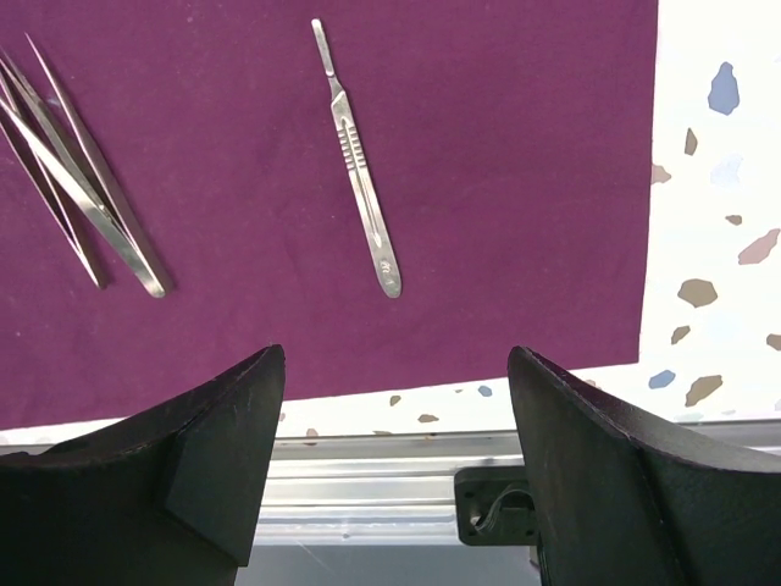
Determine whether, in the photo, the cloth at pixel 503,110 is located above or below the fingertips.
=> Above
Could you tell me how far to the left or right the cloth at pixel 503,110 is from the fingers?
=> Right 47 mm
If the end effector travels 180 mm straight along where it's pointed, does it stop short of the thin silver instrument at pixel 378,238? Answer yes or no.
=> No
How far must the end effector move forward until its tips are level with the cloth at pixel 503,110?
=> 121 mm
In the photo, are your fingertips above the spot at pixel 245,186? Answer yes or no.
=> No
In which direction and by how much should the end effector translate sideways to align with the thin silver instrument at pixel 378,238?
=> Left 10 mm
